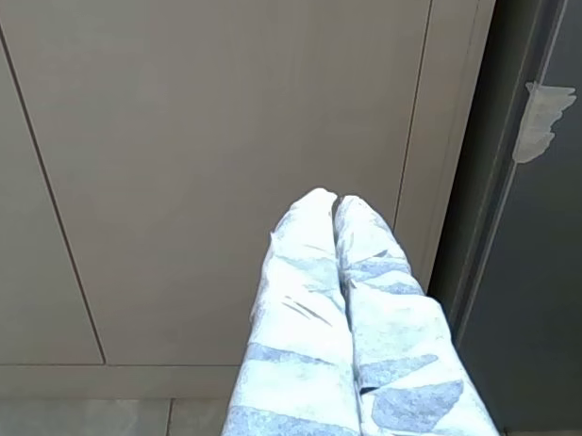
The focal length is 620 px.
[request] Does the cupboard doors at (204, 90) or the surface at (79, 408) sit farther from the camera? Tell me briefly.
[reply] I think the surface at (79, 408).
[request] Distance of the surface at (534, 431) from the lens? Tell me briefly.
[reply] About 109.7 centimetres from the camera.
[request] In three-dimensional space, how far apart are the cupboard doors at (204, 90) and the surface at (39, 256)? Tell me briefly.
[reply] It's about 36.8 centimetres.
